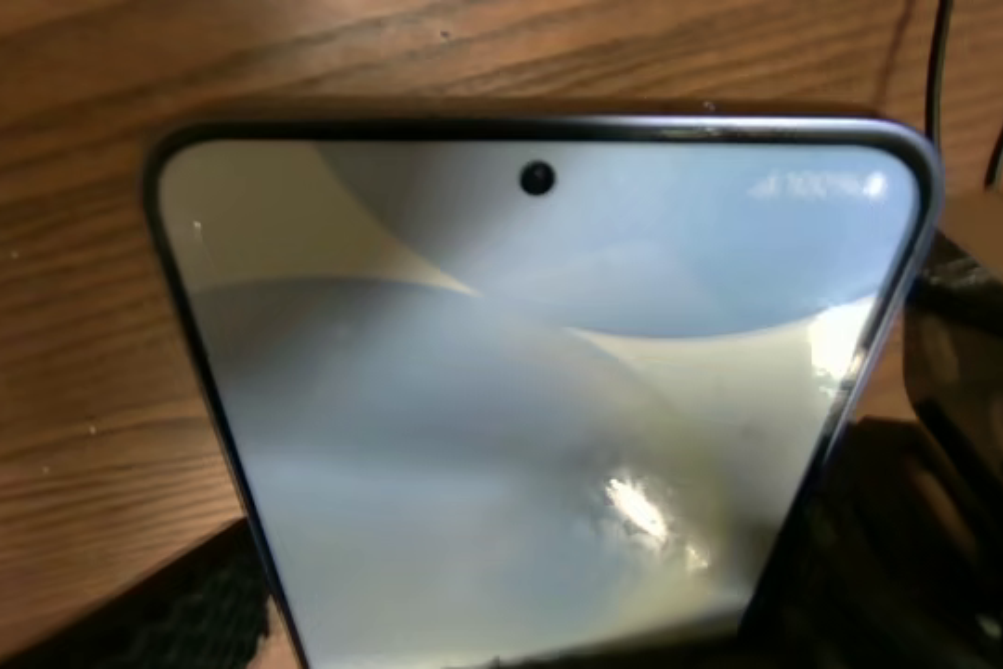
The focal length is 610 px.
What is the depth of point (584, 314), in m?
0.069
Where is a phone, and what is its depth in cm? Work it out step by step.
Pixel: (534, 318)
Edge pixels: (206, 396), (858, 386)
Size in pixels = √((858 − 206)² + (396 − 386)²) = 652 px
Physical size ≈ 7.9 cm
Distance = focal length × physical size / size in pixels = 610 × 7.9 / 652 = 7.4 cm
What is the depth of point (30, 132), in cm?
15.2
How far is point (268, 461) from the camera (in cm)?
7.8
